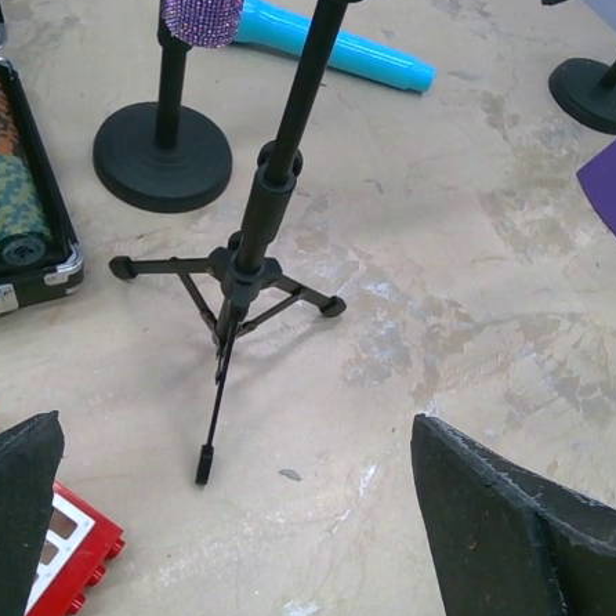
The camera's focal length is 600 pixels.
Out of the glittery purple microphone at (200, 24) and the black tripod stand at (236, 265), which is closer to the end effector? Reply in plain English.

The black tripod stand — that one's closer.

